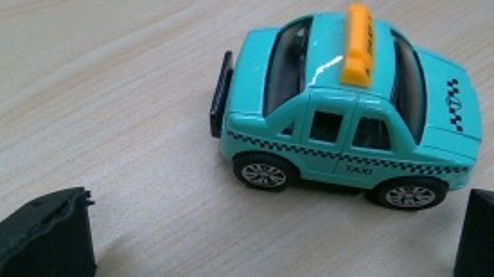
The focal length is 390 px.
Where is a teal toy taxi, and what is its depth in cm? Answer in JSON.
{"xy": [345, 108], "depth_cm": 8.6}
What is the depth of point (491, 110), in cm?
12.0
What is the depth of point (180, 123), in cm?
11.9
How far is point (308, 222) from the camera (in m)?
0.10
